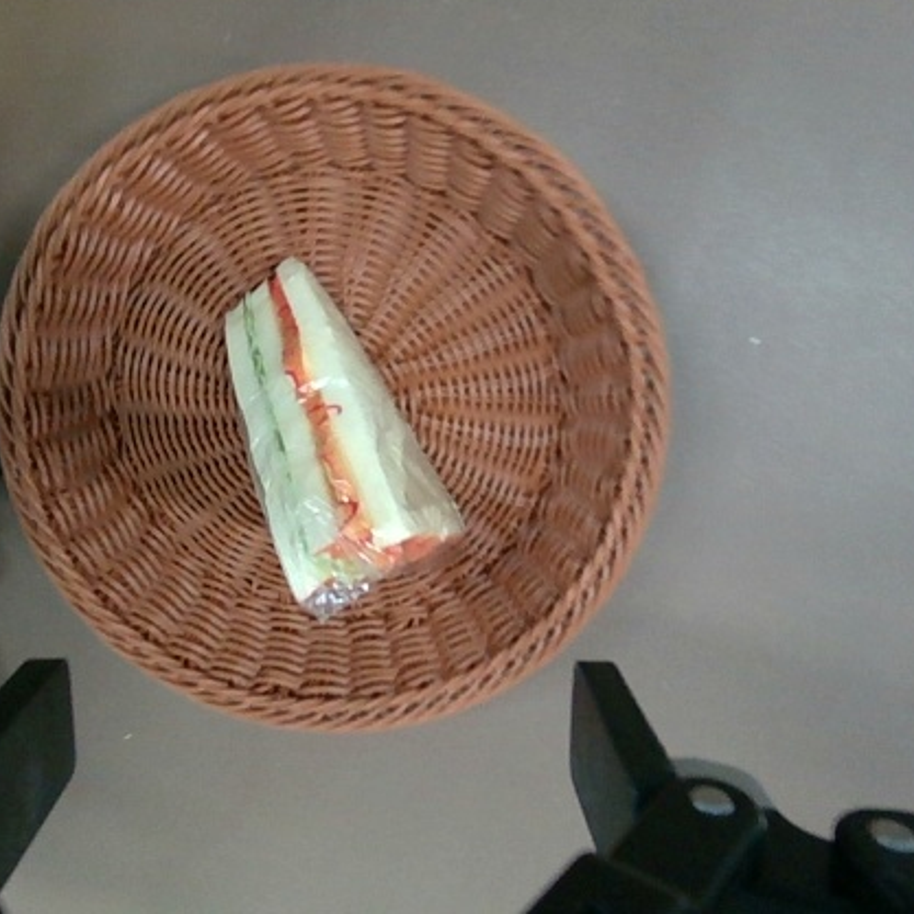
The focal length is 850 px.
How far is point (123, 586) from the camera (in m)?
0.40
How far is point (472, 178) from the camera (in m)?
0.36
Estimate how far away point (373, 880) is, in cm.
46.5
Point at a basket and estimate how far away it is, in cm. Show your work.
Position in the image: (476, 261)
Endpoints: (332, 66), (332, 728)
Size in pixels = 728 - 66 = 662 px
Real size ≈ 29.0 cm
Distance = focal length × real size / size in pixels = 850 × 29.0 / 662 = 37.2 cm
